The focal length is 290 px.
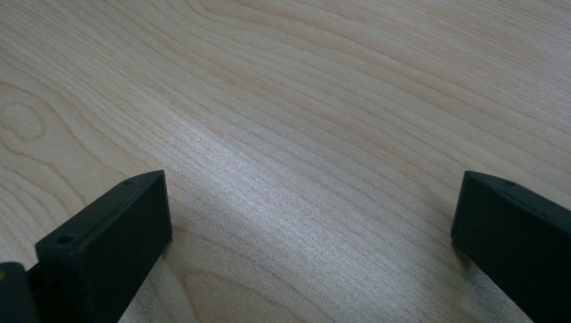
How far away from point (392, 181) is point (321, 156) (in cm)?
2.7

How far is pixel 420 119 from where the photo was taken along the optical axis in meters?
0.116

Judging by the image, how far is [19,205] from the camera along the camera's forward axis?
0.332ft

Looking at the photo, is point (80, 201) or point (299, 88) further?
point (299, 88)

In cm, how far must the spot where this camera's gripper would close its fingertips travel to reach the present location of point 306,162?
0.8

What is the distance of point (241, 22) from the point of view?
0.469 ft

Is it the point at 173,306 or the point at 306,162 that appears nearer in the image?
the point at 173,306

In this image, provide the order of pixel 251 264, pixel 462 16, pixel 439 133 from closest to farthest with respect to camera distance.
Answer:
pixel 251 264, pixel 439 133, pixel 462 16

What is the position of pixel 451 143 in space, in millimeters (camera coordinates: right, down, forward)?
(64, -7, 111)

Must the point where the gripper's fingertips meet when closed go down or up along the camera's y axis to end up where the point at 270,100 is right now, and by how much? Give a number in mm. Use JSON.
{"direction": "up", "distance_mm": 32}

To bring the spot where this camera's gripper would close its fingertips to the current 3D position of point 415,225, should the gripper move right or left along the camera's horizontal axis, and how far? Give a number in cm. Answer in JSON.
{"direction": "right", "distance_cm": 3.5}

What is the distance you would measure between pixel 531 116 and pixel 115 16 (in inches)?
7.64

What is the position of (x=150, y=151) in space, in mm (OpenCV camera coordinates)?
(-51, -4, 111)

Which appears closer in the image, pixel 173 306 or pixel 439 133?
pixel 173 306

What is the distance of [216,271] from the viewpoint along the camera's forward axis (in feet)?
0.299

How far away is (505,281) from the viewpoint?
6.7 centimetres

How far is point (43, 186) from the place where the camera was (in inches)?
4.12

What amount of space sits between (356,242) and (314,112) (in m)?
0.053

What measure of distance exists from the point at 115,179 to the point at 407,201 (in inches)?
4.10

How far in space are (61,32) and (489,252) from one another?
192 mm

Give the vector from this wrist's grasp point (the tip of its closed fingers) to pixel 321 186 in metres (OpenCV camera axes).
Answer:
(0.004, 0.002, -0.009)

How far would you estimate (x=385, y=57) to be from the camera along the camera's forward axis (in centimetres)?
13.2

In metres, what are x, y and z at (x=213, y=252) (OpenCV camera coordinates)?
(-0.023, 0.029, 0.094)

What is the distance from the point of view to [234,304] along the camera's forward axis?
0.285 ft

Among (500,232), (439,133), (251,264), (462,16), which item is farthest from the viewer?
(462,16)

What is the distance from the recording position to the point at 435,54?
132 mm

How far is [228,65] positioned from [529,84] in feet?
0.428
